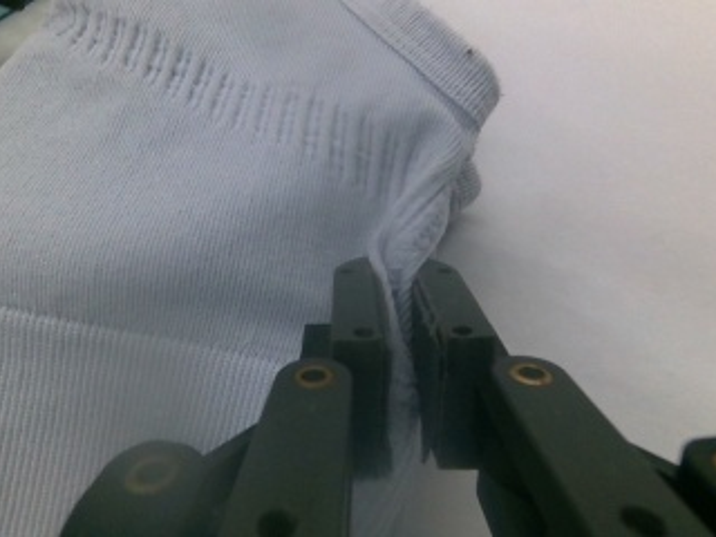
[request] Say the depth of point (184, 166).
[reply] 3.9 inches.
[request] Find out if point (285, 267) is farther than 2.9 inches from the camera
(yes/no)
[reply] Yes.
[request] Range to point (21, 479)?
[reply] 3.2 inches.
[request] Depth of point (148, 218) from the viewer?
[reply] 3.7 inches.
